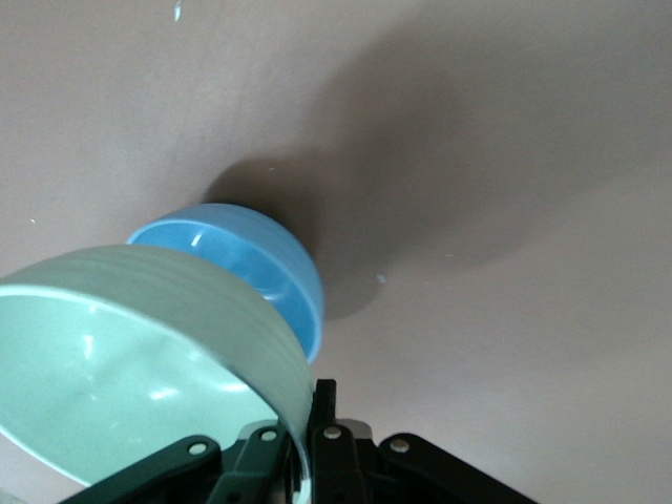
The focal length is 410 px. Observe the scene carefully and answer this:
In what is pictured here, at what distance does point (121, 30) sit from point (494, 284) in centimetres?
26.2

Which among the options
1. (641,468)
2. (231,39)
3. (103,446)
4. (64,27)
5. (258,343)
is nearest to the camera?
(258,343)

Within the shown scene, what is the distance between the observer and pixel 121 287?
4.17 inches

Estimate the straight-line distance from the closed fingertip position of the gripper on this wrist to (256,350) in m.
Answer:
0.061

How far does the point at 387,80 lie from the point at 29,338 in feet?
0.628

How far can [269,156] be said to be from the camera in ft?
0.801

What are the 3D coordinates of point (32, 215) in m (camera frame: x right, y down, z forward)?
(-0.256, -0.032, 0.335)

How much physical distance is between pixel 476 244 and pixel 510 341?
3.28 inches

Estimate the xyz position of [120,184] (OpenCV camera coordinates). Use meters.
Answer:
(-0.157, -0.050, 0.289)

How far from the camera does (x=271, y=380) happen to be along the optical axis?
0.367 feet

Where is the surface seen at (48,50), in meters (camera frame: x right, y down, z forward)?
(-0.175, -0.123, 0.243)

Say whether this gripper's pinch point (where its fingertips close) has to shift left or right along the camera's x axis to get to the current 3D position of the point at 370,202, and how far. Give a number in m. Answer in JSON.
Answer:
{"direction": "right", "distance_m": 0.030}

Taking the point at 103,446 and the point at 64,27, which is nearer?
the point at 103,446

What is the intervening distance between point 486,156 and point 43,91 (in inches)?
10.94

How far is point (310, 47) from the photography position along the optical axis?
201mm

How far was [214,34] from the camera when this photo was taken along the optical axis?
21.0cm

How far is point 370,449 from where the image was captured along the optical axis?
115 mm

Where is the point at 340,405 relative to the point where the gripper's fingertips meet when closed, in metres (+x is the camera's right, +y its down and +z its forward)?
(0.013, 0.081, 0.211)

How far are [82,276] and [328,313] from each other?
0.214 m

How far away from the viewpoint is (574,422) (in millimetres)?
302

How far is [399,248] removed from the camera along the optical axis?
257 millimetres

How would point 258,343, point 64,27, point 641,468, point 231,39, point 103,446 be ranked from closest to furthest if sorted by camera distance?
1. point 258,343
2. point 103,446
3. point 231,39
4. point 64,27
5. point 641,468

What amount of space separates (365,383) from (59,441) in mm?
230

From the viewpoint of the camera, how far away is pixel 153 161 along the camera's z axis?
270 mm

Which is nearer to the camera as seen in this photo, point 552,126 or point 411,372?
point 552,126

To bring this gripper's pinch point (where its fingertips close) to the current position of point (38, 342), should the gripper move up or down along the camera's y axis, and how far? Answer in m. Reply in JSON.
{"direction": "up", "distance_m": 0.025}

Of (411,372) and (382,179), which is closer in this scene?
(382,179)
